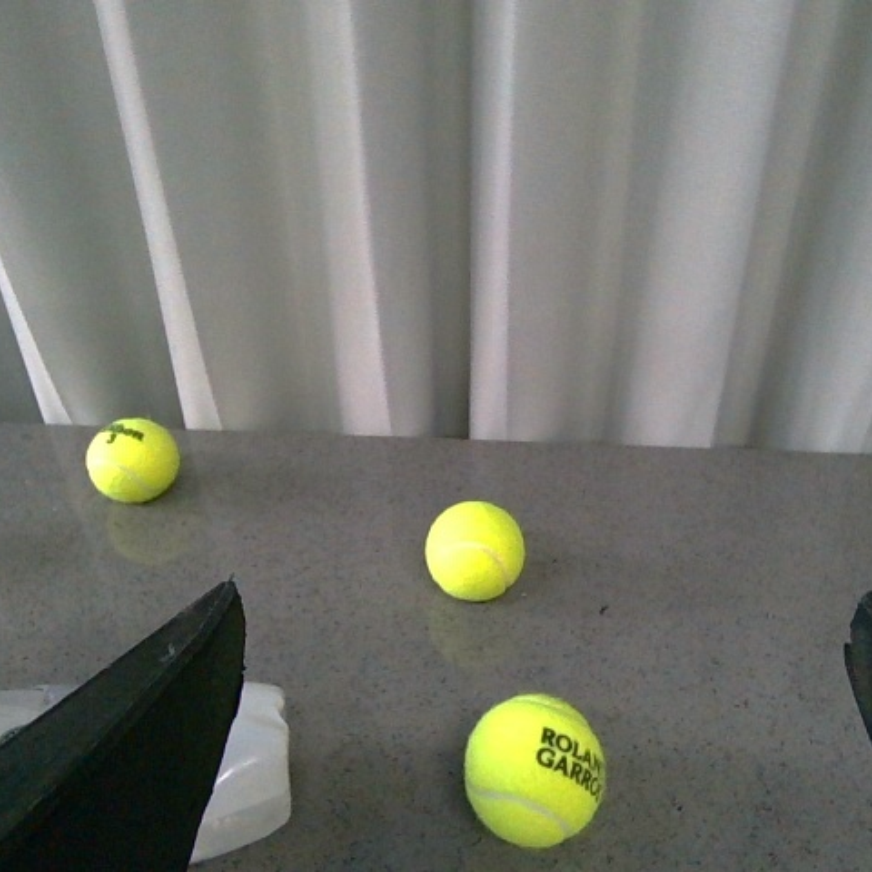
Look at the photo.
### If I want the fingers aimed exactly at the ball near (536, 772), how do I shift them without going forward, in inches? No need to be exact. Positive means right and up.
[1, -9]

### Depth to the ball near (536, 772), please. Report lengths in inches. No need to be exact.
13

